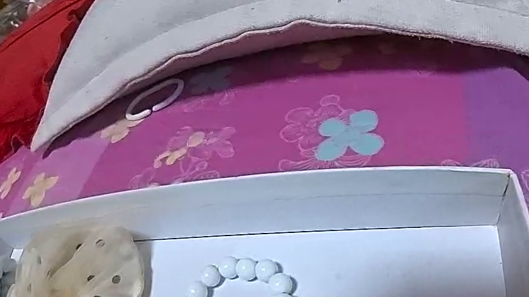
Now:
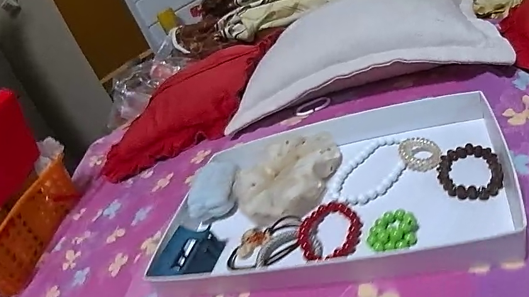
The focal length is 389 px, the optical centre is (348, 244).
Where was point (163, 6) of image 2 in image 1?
out of view
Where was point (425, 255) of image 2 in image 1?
out of view
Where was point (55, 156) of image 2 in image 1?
out of view
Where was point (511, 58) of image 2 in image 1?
out of view
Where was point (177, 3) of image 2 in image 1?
out of view
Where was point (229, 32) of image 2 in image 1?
out of view
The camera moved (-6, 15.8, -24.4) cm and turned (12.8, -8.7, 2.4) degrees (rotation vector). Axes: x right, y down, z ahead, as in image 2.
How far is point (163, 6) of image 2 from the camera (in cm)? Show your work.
In image 1: out of view, so can't triangulate
Depth by eye ≈ 107.3 cm
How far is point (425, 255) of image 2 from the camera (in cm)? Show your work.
In image 1: out of view, so can't triangulate
Depth by eye ≈ 25.7 cm
